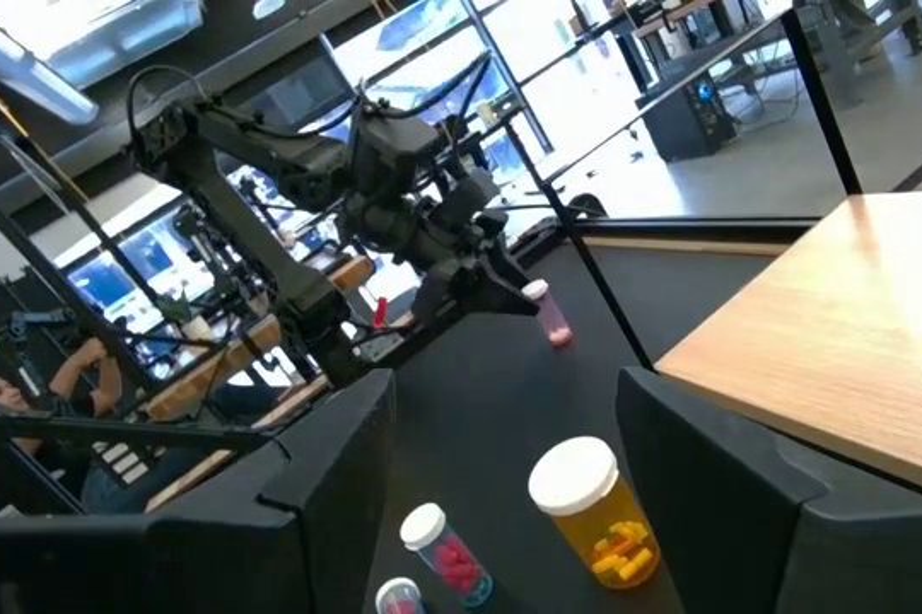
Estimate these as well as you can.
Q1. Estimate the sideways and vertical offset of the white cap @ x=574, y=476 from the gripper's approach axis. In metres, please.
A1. The in-plane displacement from the gripper axis to the white cap @ x=574, y=476 amounts to 0.04 m to the right and 0.11 m down.

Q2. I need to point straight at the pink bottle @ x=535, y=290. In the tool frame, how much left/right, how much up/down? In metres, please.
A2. Move the gripper 0.05 m to the right and 0.11 m down.

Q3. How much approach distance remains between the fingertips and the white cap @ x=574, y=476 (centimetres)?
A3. 12 cm in the pointing direction.

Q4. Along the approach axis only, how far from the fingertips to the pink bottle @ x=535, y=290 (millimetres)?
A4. Looks like 396 mm.

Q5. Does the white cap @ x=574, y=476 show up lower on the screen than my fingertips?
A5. Yes.

